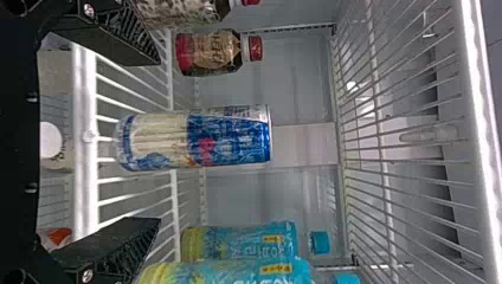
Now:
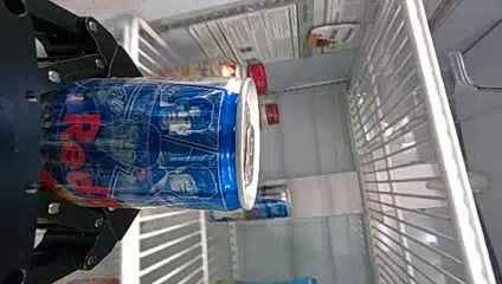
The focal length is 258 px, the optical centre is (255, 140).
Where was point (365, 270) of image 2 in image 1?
[334, 218]
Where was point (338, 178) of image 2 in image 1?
[315, 128]
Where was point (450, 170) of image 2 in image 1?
[471, 84]
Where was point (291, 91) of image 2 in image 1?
[273, 32]
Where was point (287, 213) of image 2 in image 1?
[267, 154]
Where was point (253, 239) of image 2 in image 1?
[224, 189]
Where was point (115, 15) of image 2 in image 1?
out of view
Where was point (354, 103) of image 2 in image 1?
[337, 50]
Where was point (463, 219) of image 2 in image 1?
[478, 136]
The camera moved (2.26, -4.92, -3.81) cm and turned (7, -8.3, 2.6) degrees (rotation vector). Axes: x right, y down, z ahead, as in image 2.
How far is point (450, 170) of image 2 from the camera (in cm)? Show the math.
Match in image 1: (471, 84)
Lens distortion: small
Corrected for the turn = (471, 84) rotated by (-7, 8.3, -2.6) degrees = (535, 99)
Shift in x = 535 - 450 = 85 px
Pixels from centre = 535 - 255 = 280 px
Depth = (focal length * move right - pixels from centre * move ahead) / shift = (258 * 2.26 - 280 * (-3.81)) / 85 = (583.08 - (-1066.8)) / 85 = 1649.88 / 85 = 19.4 cm
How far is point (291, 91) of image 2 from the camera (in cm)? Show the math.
Match in image 1: (273, 32)
Lens distortion: small
Corrected for the turn = (273, 32) rotated by (-7, 8.3, -2.6) degrees = (305, 64)
Shift in y = 64 - 91 = -27 px
Pixels from centre = 64 - 140 = -76 px
Depth = (focal length * move down - pixels from centre * move ahead) / shift = (258 * (-4.92) - (-76) * (-3.81)) / (-27) = (-1269.36 - 289.56) / (-27) = -1558.92 / (-27) = 57.7 cm
